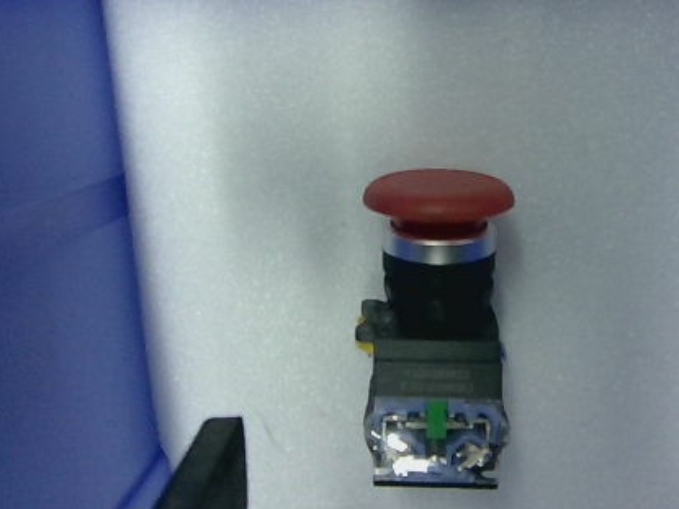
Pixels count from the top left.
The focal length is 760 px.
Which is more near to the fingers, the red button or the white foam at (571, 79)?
The red button

